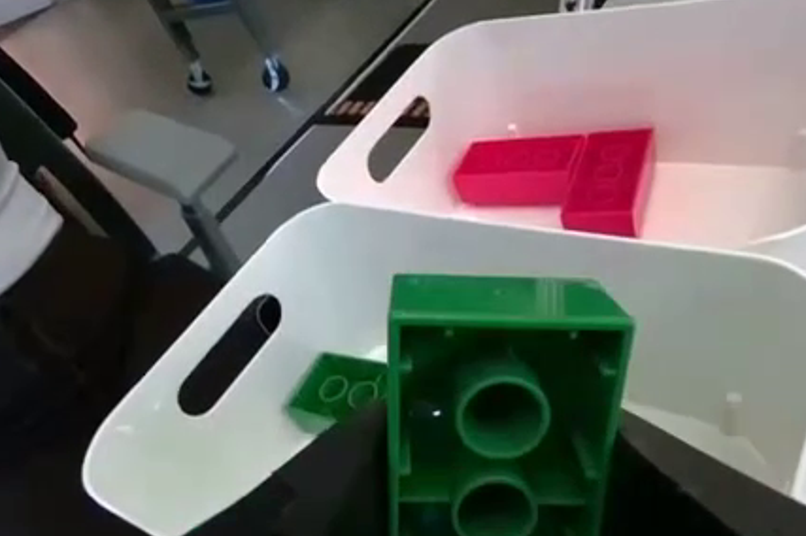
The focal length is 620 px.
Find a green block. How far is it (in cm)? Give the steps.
Position in the image: (503, 476)
Edges: (387, 467), (610, 472)
Size in pixels = √((610 - 387)² + (472 - 467)²) = 223 px
Actual size ≈ 3.1 cm
Depth = focal length · actual size / size in pixels = 620 · 3.1 / 223 = 8.6 cm
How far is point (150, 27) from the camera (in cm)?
359.4
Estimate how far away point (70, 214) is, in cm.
100.1
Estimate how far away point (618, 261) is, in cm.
18.4
